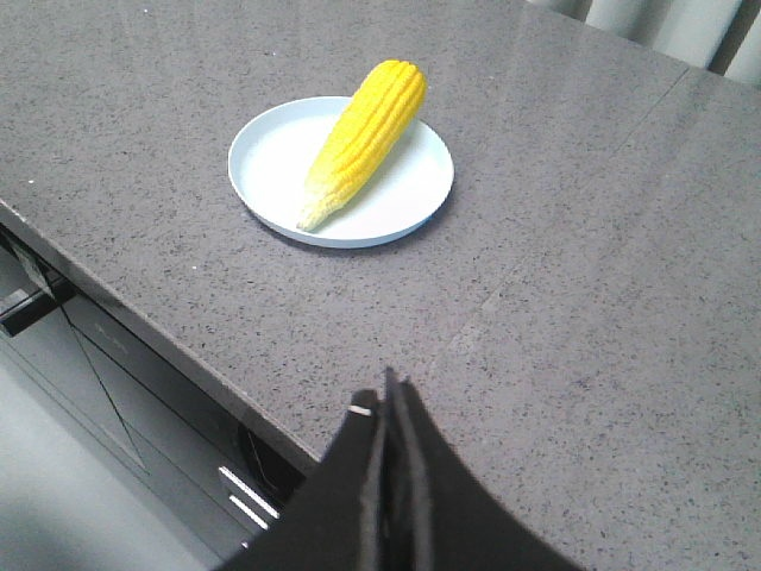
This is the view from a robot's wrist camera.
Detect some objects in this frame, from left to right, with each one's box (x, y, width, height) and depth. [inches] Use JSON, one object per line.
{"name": "white plate", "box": [228, 96, 226, 153], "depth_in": 19.6}
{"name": "yellow corn cob", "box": [297, 59, 130, 172], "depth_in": 18.6}

